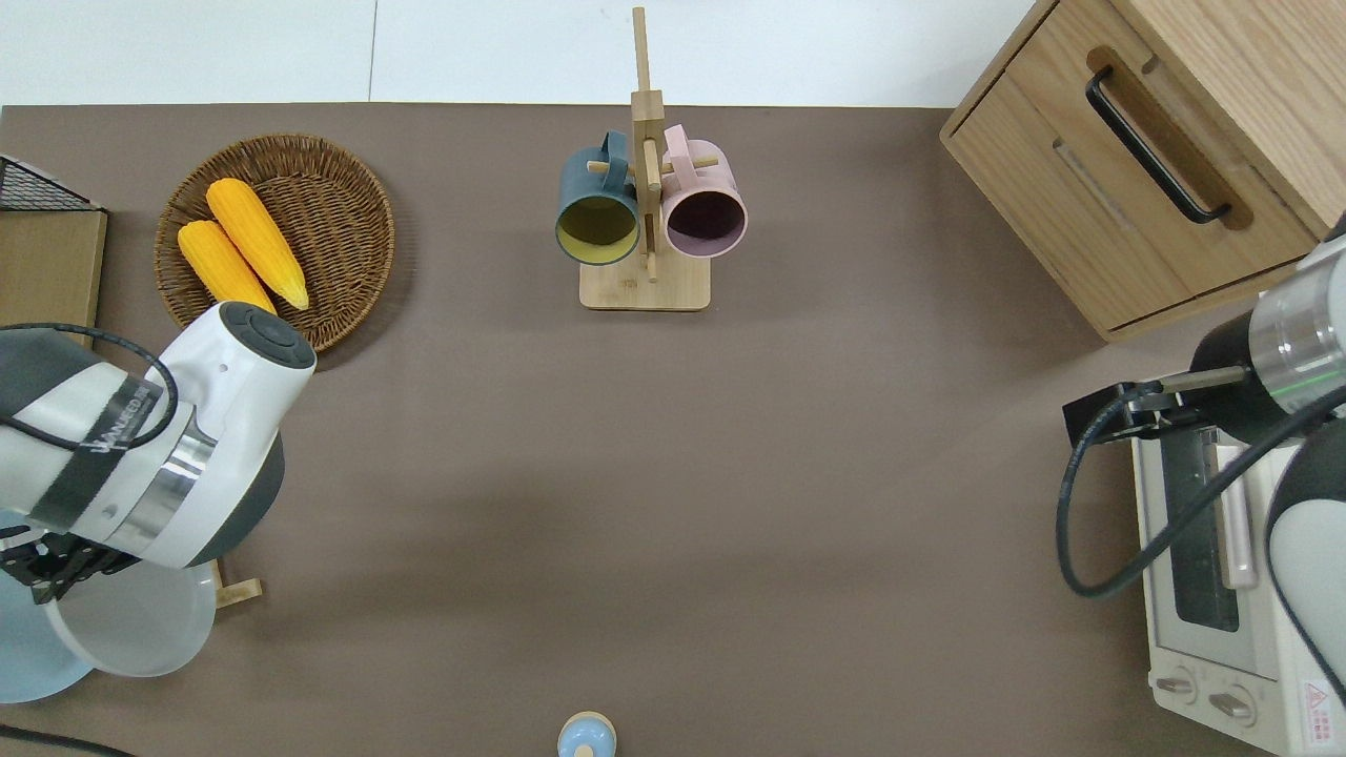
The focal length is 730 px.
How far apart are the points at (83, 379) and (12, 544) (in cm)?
24.6
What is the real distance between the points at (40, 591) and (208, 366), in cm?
31.9
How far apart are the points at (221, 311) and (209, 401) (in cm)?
6.5
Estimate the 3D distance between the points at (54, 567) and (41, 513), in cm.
25.8
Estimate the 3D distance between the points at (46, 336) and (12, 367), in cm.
3.0
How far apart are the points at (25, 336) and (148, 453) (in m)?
0.087
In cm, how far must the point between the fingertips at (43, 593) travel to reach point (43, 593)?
1.8
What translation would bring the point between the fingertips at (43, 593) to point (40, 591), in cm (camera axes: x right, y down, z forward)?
1.3, -0.7, -1.9
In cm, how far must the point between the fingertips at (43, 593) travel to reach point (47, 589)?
2.6
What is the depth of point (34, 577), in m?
0.577
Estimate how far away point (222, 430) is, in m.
0.455
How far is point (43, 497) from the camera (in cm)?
39.9
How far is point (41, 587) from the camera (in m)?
0.604
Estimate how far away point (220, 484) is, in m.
0.442
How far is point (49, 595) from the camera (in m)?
0.612
